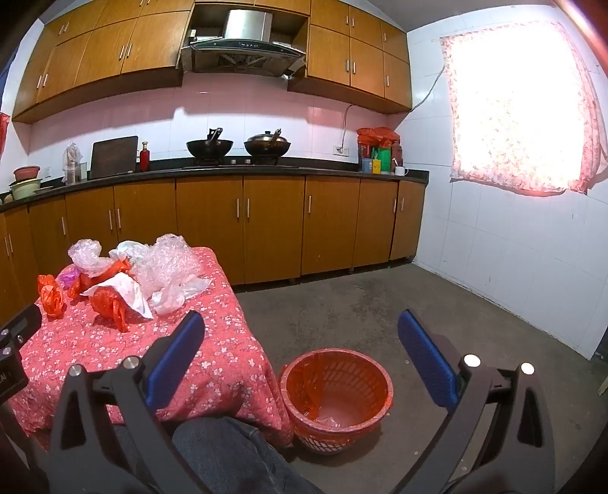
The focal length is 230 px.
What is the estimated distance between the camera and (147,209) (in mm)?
1044

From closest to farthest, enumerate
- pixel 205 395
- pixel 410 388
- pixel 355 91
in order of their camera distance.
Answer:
1. pixel 205 395
2. pixel 410 388
3. pixel 355 91

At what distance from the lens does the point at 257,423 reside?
27.5cm

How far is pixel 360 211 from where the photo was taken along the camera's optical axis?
160.5cm

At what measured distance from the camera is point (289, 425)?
37.8 centimetres

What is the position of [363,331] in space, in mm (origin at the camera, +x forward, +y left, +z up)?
(1117, -310, -427)

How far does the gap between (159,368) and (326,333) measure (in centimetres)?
111.4

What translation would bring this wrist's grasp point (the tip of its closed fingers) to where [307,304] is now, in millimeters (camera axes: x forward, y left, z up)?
(1232, -31, -298)

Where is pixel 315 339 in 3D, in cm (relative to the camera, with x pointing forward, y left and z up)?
(105.5, -6.4, -43.8)

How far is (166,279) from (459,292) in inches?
72.06

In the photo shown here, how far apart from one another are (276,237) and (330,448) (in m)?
1.158

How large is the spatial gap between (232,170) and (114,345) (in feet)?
3.586

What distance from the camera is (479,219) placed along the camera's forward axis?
1365 millimetres

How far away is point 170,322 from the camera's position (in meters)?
0.343

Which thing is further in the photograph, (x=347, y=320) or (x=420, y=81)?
(x=420, y=81)

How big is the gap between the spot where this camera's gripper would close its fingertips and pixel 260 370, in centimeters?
22.2

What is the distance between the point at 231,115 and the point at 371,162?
125.0 cm

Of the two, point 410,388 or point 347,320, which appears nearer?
point 410,388

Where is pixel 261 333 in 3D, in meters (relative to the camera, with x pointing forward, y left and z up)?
(1.085, 0.204, -0.418)

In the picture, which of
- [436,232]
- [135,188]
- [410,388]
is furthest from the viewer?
[436,232]

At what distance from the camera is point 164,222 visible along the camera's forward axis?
43.52 inches

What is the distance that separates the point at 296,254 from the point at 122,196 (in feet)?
3.709

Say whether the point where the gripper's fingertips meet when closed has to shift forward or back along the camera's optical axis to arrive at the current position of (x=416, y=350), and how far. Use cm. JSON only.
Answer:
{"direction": "back", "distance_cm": 3.8}

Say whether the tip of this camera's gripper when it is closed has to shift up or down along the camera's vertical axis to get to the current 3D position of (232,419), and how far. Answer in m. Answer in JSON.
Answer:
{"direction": "down", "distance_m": 0.214}

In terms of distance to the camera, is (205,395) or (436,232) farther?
(436,232)

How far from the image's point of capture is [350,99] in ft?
5.879

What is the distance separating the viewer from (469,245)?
4.836 feet
